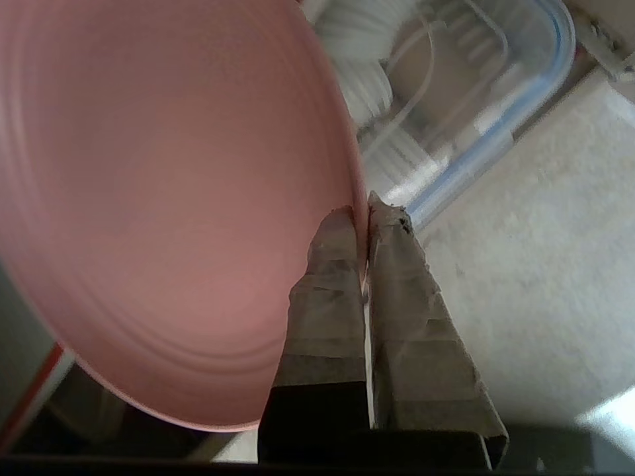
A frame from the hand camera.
**Question:** Depth of the pink dish at (x=146, y=199) from the viewer? Measure in cm. Number only.
**Answer:** 20.0

**Question:** Which one is closer up, the spot at (x=73, y=179) or the spot at (x=184, y=69)?
**Answer:** spot at (x=184, y=69)

**Question:** The spot at (x=175, y=172) vs the spot at (x=459, y=307), which is nearer the lens?
**Answer:** spot at (x=175, y=172)

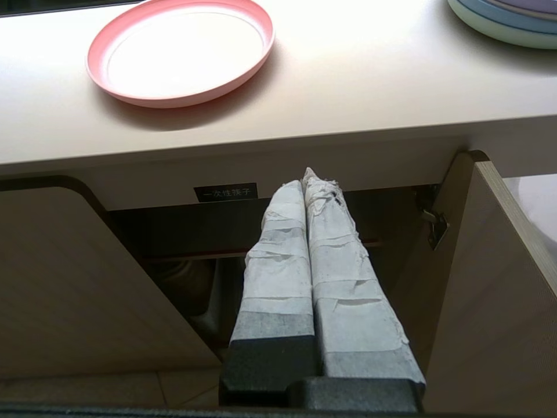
**Question:** Depth of the counter at (x=365, y=98) from the viewer? Measure in cm. Number only.
**Answer:** 35.0

**Question:** Which one is closer up, the spot at (x=315, y=134) or the dish at (x=181, y=51)?
**Answer:** spot at (x=315, y=134)

**Question:** The open cabinet at (x=179, y=273) vs the spot at (x=549, y=352), which is nearer the lens?
**Answer:** spot at (x=549, y=352)

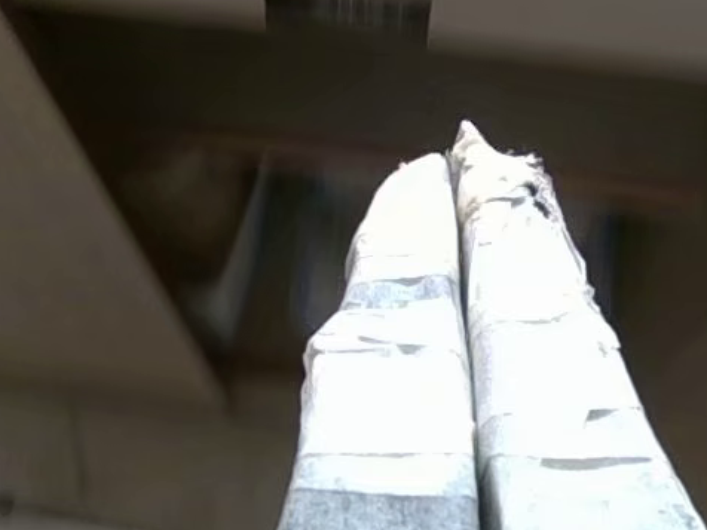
**Question:** Depth of the spot at (x=40, y=492) from the viewer? Measure in cm. Number only.
**Answer:** 116.3

**Question:** Which one is closer up, the spot at (x=27, y=144) or the spot at (x=116, y=236)?
**Answer:** spot at (x=27, y=144)

**Question:** The spot at (x=115, y=178) vs the spot at (x=177, y=398), which is nearer the lens?
**Answer:** spot at (x=115, y=178)

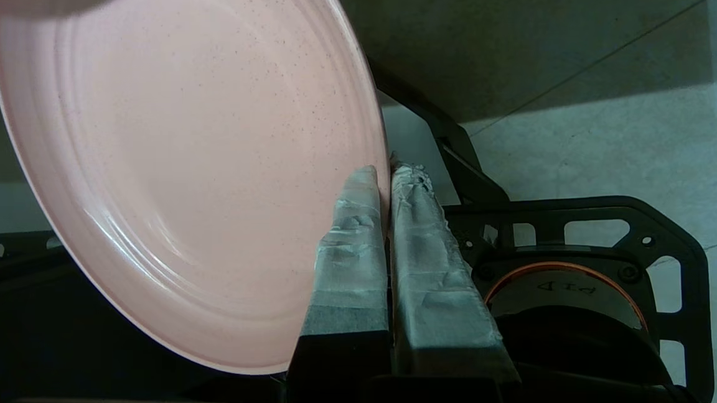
**Question:** Depth of the spot at (x=437, y=65) from the viewer? Measure in cm. Number only.
**Answer:** 67.9

**Question:** The spot at (x=694, y=194) vs the spot at (x=547, y=216), which is nearer the lens?
**Answer:** spot at (x=547, y=216)

